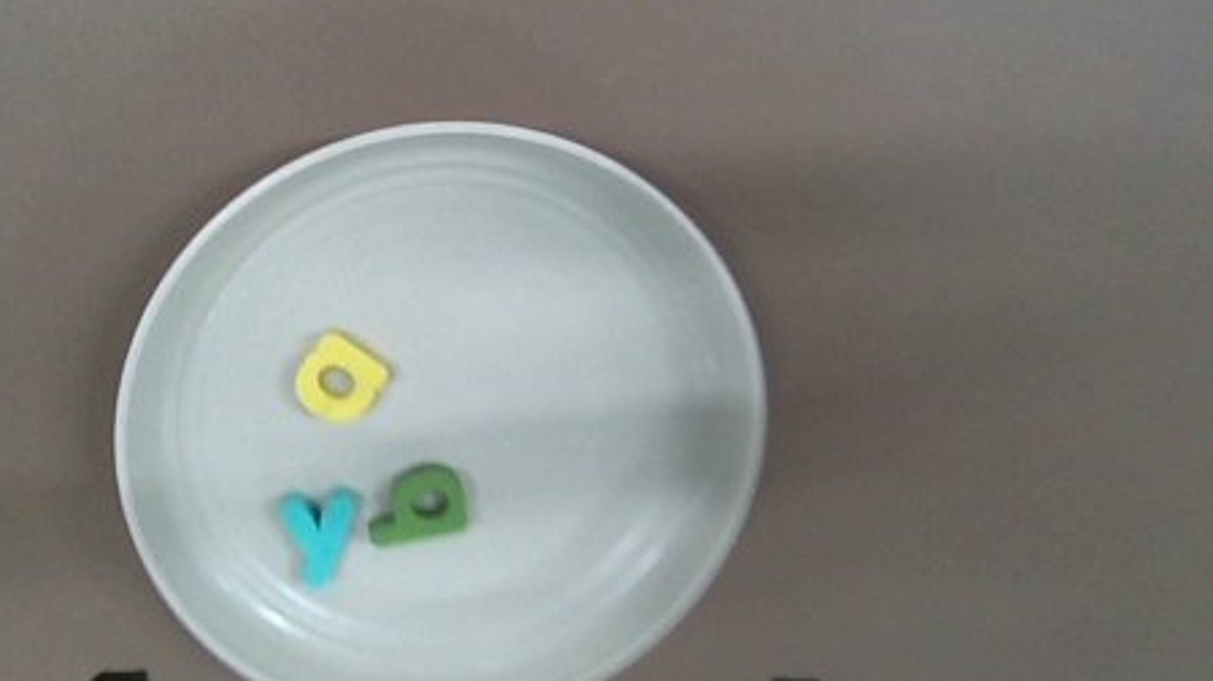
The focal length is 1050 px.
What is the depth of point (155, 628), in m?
0.348
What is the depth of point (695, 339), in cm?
33.4
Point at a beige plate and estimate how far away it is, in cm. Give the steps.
Position in the image: (587, 249)
Endpoints: (212, 653), (665, 200)
Apparent span = sqrt((665 - 212)^2 + (653 - 200)^2) = 641 px
True span ≈ 19.8 cm
Distance = focal length * true span / apparent span = 1050 * 19.8 / 641 = 32.4 cm
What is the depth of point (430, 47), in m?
0.311
